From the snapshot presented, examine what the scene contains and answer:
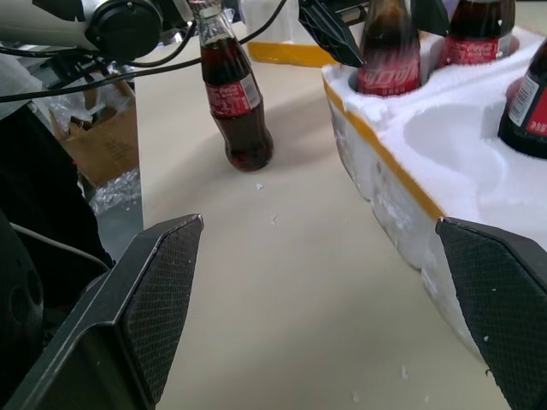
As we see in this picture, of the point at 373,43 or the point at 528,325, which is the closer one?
the point at 528,325

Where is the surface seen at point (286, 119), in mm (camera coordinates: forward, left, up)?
(446, -23, 114)

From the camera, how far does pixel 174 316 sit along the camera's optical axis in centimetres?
7.6

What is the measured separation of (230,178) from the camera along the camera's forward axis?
39.3 cm

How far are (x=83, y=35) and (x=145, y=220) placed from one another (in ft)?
0.61

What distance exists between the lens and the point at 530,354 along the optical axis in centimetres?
6.3

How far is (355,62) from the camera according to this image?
0.850 feet

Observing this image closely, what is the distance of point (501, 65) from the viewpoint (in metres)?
0.25

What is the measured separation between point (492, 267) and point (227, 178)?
0.34 meters

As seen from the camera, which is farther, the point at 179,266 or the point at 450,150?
the point at 450,150

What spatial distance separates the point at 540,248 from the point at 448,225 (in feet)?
0.08

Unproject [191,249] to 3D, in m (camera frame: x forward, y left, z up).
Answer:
(0.091, 0.021, -0.012)

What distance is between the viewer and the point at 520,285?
0.216 feet

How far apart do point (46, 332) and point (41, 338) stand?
39mm

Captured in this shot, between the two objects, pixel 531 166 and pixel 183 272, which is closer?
pixel 183 272

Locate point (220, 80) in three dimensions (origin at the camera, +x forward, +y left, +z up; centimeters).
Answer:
(31.2, 4.5, 11.6)

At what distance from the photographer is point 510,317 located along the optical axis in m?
0.07

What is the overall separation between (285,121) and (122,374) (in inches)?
16.19

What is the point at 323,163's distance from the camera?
0.38 meters

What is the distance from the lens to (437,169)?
194 mm

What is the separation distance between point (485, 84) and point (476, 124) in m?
0.03
